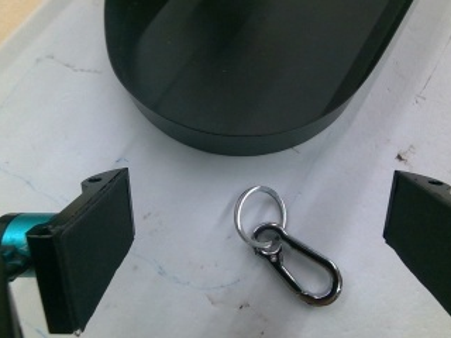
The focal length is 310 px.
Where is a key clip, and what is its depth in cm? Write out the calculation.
Location: (268, 248)
Opposite edges: (242, 195), (330, 301)
Size in pixels = √((330 − 242)² + (301 − 195)²) = 138 px
Real size ≈ 6.6 cm
Depth = focal length × real size ÷ size in pixels = 310 × 6.6 ÷ 138 = 14.8 cm
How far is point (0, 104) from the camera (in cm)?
18.1
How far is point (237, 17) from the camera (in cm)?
19.4
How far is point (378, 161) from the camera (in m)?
0.17
